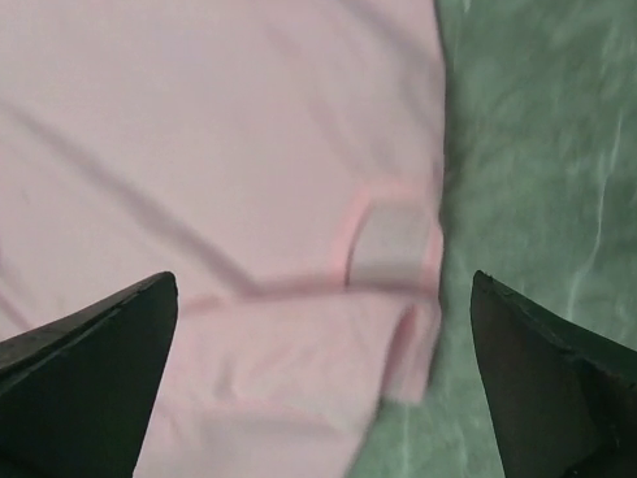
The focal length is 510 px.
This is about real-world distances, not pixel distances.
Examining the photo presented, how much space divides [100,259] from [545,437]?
33.2 cm

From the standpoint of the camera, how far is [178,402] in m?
0.364

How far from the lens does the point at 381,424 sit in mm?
321

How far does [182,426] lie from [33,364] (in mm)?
308

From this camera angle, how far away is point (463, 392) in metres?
0.301

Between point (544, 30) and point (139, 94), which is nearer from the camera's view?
point (544, 30)

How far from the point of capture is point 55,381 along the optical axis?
0.089 m

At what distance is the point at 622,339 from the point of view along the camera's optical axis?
26.9cm

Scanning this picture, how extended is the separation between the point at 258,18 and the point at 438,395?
9.78 inches

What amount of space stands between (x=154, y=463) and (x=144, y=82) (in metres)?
0.270

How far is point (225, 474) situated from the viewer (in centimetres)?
36.4

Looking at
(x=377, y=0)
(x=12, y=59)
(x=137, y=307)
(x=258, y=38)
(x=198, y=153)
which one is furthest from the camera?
(x=12, y=59)

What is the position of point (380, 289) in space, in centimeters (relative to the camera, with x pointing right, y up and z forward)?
(3.7, -3.0, 30.5)

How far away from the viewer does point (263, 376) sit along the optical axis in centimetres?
33.9

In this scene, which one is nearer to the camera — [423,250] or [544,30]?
[544,30]

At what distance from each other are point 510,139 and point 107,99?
0.836 feet

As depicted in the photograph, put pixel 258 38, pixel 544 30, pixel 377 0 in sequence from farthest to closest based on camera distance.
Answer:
pixel 258 38
pixel 377 0
pixel 544 30

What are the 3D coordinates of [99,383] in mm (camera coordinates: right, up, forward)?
(-44, -29, 105)

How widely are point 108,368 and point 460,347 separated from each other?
230 millimetres

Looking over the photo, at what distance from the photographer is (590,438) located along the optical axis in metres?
0.076

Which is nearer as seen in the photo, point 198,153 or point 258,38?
point 258,38

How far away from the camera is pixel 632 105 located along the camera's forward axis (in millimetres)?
247

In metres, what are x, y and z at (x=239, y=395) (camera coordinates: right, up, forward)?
(-0.052, -0.105, 0.347)
